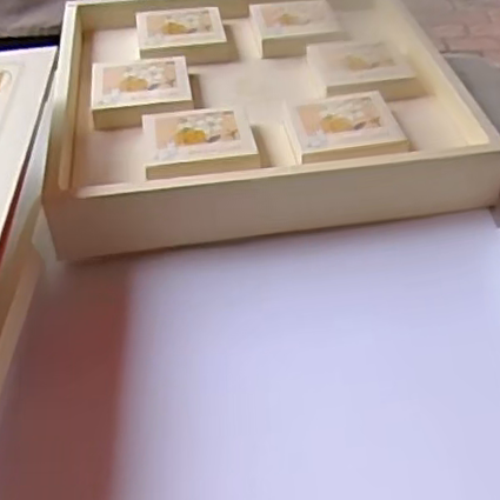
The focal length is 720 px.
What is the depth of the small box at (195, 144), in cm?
56.9
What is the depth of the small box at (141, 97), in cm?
64.1
